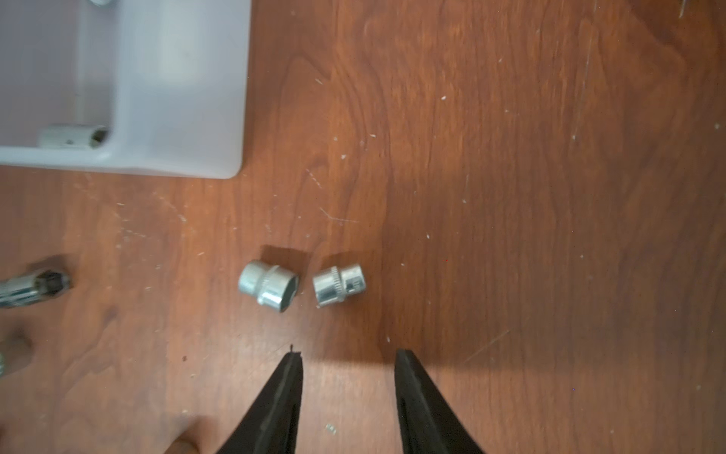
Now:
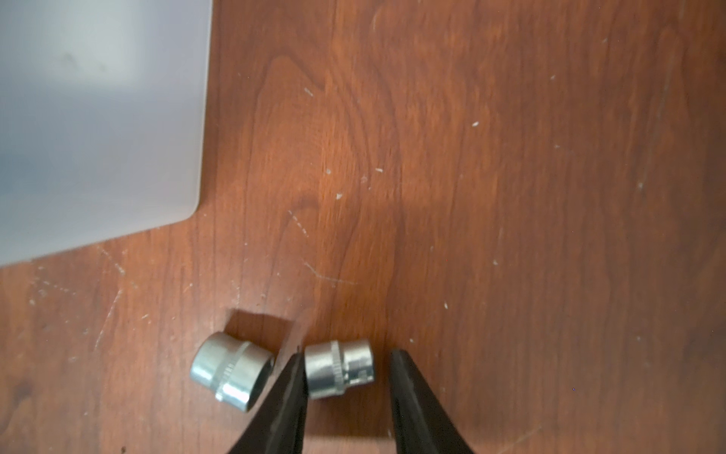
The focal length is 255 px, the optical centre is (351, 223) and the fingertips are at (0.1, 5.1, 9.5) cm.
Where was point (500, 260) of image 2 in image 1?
[467, 199]
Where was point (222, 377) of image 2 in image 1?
[261, 287]
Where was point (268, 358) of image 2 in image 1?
[294, 275]
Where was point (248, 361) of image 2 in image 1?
[278, 276]
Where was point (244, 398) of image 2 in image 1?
[277, 300]
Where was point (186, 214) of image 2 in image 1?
[231, 173]
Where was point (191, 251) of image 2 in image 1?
[235, 203]
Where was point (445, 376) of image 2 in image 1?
[430, 291]
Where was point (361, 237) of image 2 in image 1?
[361, 186]
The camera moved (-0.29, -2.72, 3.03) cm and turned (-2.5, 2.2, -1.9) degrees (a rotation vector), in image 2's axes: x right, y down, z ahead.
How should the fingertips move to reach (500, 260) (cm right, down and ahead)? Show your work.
Match in image 1: (467, 199)
Lens distortion: small
With the camera's turn undone = (467, 199) rotated by (2.5, -2.2, 1.9) degrees = (457, 192)
Disparity in y = 192 − 260 = -68 px
Pixels from centre = 192 − 223 = -31 px
Depth = (focal length × move down − pixels from centre × move ahead) / disparity = (255 × (-2.72) − (-31) × 3.03) / (-68) = (-693.6 − (-93.93)) / (-68) = -599.67 / (-68) = 8.8 cm
Right of the camera = (x − centre x) × depth / focal length = (500 − 351) × 8.8 / 255 = 5.1 cm
Down from the camera = (y − centre y) × depth / focal length = (260 − 223) × 8.8 / 255 = 1.3 cm
Offset = (right, down, depth) − fingertips = (5.1, 1.3, 8.8) − (0.1, 5.1, 9.5) = (5.0, -3.8, -0.7) cm
Would closing now pinch that exact spot? no
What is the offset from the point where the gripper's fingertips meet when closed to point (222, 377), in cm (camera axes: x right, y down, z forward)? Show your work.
Match in image 1: (261, 287)
Lens distortion: small
With the camera's turn undone = (261, 287) rotated by (2.5, -2.2, 1.9) degrees = (249, 273)
Disparity in y = 273 − 377 = -104 px
Pixels from centre = 273 − 223 = 50 px
Depth = (focal length × move down − pixels from centre × move ahead) / disparity = (255 × (-2.72) − 50 × 3.03) / (-104) = (-693.6 − 151.5) / (-104) = -845.1 / (-104) = 8.1 cm
Right of the camera ≈ -4.1 cm
Down from the camera ≈ 4.6 cm
Offset = (right, down, depth) − fingertips = (-4.1, 4.6, 8.1) − (0.1, 5.1, 9.5) = (-4.2, -0.5, -1.4) cm
Would closing now pinch that exact spot? maybe
